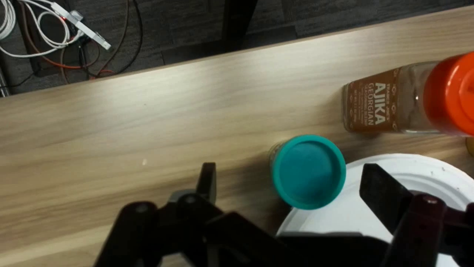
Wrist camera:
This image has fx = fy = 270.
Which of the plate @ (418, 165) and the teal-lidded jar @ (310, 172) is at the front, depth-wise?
I'd say the teal-lidded jar.

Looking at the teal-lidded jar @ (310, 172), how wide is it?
It's about 0.050 m across.

